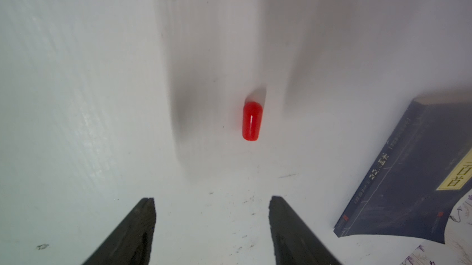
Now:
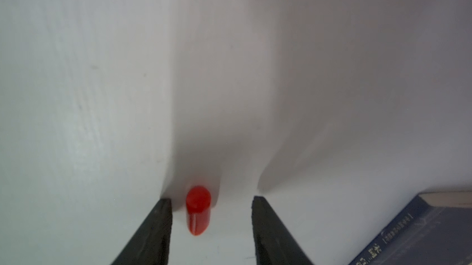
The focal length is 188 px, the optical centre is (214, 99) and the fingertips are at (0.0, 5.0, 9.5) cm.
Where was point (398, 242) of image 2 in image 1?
[401, 145]
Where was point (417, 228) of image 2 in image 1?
[415, 128]
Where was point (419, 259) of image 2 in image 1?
[419, 159]
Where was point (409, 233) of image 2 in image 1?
[409, 135]
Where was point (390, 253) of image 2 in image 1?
[395, 158]
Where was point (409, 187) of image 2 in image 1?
[406, 94]
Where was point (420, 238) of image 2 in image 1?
[418, 138]
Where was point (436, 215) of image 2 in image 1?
[429, 114]
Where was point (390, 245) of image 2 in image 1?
[395, 150]
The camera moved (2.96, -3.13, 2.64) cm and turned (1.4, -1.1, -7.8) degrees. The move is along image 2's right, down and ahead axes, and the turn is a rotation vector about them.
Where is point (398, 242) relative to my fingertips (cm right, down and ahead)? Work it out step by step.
Match in image 1: (401, 145)
Lens distortion: small, but non-square pixels can throw off triangulation
Depth ≈ 13.4 cm
Right of the camera ≈ 13.2 cm
Down from the camera ≈ 9.5 cm
Offset = (right, down, depth) - fingertips = (13.2, 9.5, 13.4) - (0.0, 5.0, 9.5) = (13.2, 4.5, 3.9) cm
Between the fingers? no
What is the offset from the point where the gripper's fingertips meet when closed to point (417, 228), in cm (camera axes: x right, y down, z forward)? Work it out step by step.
Match in image 1: (415, 128)
Lens distortion: small, but non-square pixels can throw off triangulation
Depth ≈ 12.6 cm
Right of the camera ≈ 13.7 cm
Down from the camera ≈ 8.1 cm
Offset = (right, down, depth) - fingertips = (13.7, 8.1, 12.6) - (0.0, 5.0, 9.5) = (13.7, 3.1, 3.1) cm
Between the fingers? no
